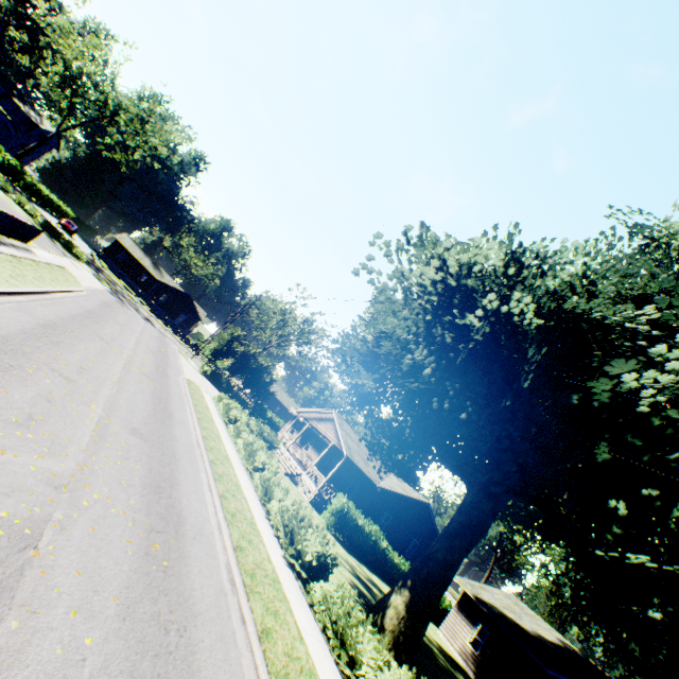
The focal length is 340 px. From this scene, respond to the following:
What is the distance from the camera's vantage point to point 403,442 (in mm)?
19062

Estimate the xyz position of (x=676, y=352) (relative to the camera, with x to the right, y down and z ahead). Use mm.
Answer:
(7620, 300, 7680)

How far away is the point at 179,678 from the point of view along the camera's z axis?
4.78 m

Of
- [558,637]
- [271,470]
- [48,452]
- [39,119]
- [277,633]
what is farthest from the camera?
[39,119]

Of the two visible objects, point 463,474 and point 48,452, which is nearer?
point 48,452

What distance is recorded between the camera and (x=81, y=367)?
37.0 feet

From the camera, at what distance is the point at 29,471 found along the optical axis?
223 inches

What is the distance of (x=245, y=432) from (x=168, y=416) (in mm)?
7665

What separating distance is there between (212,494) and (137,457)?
3.25m

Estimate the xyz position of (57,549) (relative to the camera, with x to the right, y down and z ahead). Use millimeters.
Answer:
(-4061, 3021, 4895)

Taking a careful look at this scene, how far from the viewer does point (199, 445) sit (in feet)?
49.6

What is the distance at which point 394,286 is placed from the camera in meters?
13.4

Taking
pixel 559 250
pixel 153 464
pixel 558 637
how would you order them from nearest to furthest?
pixel 153 464 → pixel 559 250 → pixel 558 637

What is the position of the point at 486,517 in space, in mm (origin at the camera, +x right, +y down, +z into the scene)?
(6225, 7529, 14383)

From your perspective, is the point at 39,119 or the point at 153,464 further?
the point at 39,119

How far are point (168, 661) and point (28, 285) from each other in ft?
48.6

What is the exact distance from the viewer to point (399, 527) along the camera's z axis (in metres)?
30.4

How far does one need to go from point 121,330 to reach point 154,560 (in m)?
19.6

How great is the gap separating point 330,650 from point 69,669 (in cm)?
727

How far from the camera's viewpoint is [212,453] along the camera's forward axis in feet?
49.7

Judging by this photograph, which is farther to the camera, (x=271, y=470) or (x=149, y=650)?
(x=271, y=470)

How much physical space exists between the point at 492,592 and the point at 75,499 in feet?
101

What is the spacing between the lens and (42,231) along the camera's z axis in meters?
20.1
